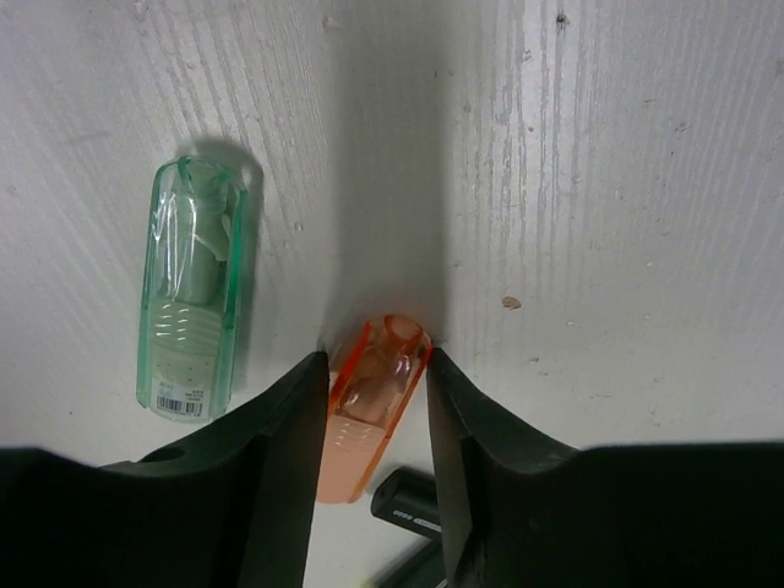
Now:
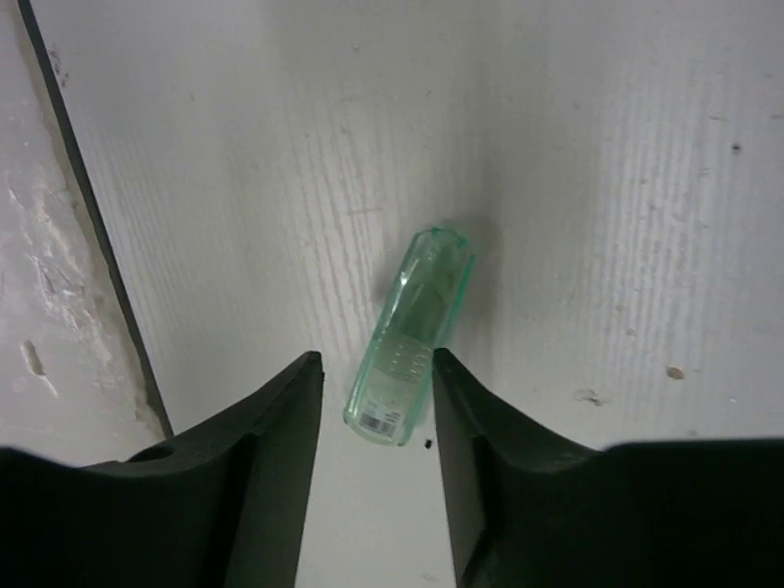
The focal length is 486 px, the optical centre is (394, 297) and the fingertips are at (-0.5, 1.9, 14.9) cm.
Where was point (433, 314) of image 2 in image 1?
[208, 273]
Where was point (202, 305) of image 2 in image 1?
out of view
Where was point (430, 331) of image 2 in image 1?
[211, 292]
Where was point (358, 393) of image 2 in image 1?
[145, 376]
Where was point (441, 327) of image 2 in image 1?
[228, 287]
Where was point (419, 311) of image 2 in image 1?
[192, 273]
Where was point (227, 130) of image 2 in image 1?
out of view
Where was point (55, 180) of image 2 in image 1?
out of view
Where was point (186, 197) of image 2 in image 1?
out of view
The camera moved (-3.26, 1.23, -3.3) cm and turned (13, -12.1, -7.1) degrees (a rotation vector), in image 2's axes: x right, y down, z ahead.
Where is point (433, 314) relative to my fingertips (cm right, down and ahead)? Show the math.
Match in image 1: (208, 273)
Lens distortion: small
With the camera's turn undone = (208, 273) rotated by (-13, 12.1, 7.1) degrees = (315, 367)
Disparity in x = 315 - 433 = -118 px
Pixels from centre = 315 - 394 = -79 px
Depth = (focal length × move right - pixels from centre × move ahead) / disparity = (486 × (-3.26) - (-79) × (-3.3)) / (-118) = (-1584.36 - 260.7) / (-118) = -1845.06 / (-118) = 15.6 cm
Right of the camera = (x - centre x) × depth / focal length = (433 - 394) × 15.6 / 486 = 1.3 cm
Down from the camera = (y - centre y) × depth / focal length = (314 - 297) × 15.6 / 486 = 0.5 cm
Offset = (right, down, depth) - fingertips = (1.3, 0.5, 15.6) - (-0.5, 1.9, 14.9) = (1.8, -1.4, 0.7) cm
If I closed now, would that point be between the fingertips? maybe
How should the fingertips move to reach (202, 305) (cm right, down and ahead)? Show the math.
Match in image 1: out of view, so can't triangulate
Depth by eye ≈ 19.2 cm
Right of the camera = (x - centre x) × depth / focal length = (202 - 394) × 19.2 / 486 = -7.6 cm
Down from the camera = (y - centre y) × depth / focal length = (305 - 297) × 19.2 / 486 = 0.3 cm
Offset = (right, down, depth) - fingertips = (-7.6, 0.3, 19.2) - (-0.5, 1.9, 14.9) = (-7.1, -1.6, 4.3) cm
If I closed now, would that point be between the fingertips? no
